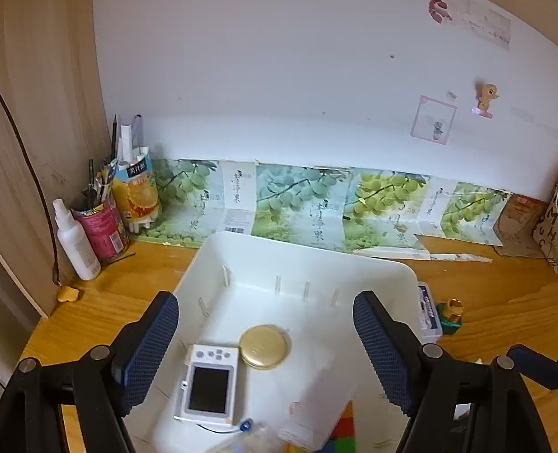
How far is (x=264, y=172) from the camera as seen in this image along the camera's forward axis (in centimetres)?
45.3

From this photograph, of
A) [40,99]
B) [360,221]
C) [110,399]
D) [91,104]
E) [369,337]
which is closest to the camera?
[110,399]

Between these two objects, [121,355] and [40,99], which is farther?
[40,99]

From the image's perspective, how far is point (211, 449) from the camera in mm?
200

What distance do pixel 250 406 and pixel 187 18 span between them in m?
0.497

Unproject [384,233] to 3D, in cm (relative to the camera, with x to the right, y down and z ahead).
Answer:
(18.7, 1.2, 47.0)

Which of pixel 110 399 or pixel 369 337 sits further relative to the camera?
pixel 369 337

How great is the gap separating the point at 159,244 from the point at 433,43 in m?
0.536

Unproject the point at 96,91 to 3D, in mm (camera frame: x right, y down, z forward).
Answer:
(-301, -225, 349)

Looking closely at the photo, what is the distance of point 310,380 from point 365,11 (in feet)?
1.539

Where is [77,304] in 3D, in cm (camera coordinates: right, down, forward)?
(-29.0, 11.5, 31.3)

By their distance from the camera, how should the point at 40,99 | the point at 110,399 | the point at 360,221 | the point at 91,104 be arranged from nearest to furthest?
1. the point at 110,399
2. the point at 40,99
3. the point at 91,104
4. the point at 360,221

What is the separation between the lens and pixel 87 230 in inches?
13.23

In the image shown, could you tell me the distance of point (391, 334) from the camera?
83 mm

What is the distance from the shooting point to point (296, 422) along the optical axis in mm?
148

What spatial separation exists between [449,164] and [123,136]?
1.752ft

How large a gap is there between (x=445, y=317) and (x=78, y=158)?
1.878 ft

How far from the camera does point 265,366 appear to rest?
0.270 metres

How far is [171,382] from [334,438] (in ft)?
0.554

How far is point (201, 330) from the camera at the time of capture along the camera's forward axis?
12.05 inches

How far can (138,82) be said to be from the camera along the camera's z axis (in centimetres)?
35.9

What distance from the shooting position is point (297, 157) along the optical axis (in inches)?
17.10

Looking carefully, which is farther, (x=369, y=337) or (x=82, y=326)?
(x=82, y=326)
